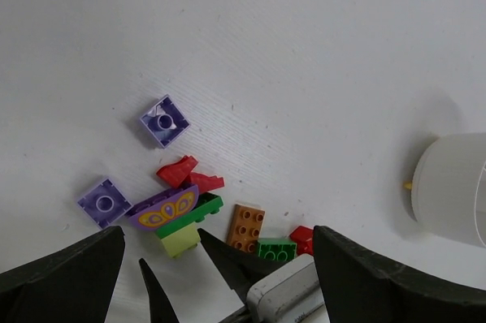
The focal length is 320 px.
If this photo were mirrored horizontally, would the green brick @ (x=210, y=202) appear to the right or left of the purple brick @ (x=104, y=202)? left
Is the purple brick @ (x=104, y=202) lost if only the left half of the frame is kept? no
